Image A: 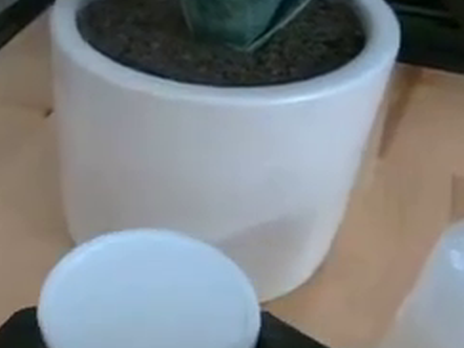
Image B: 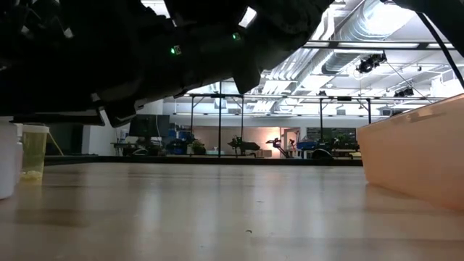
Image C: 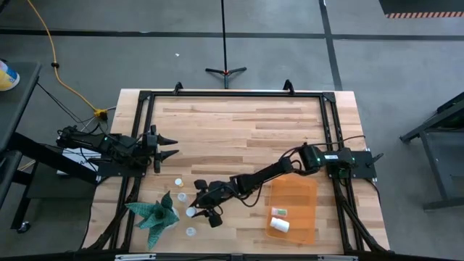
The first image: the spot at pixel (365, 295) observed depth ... 200 millimetres
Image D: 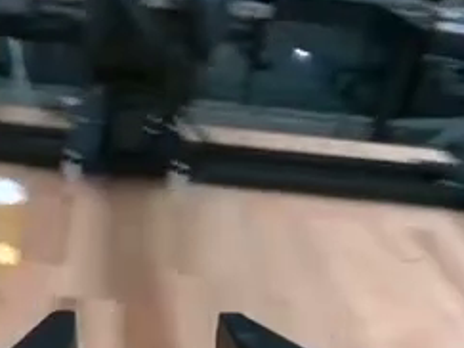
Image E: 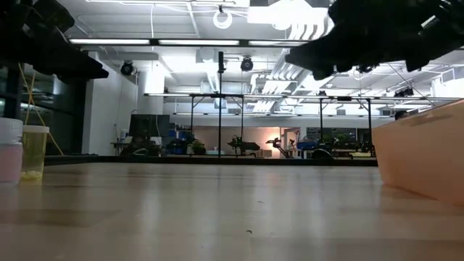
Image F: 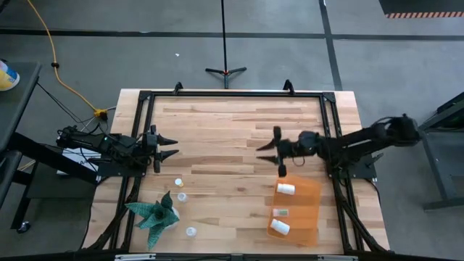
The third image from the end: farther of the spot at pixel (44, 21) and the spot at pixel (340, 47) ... The spot at pixel (340, 47)
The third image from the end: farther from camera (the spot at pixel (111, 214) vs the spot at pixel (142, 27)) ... The spot at pixel (111, 214)
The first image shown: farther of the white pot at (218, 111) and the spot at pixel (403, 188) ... The spot at pixel (403, 188)
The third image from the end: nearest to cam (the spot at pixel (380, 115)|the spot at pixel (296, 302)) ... The spot at pixel (296, 302)
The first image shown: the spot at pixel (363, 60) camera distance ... 163 millimetres
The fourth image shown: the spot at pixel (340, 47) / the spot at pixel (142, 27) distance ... 3057 millimetres
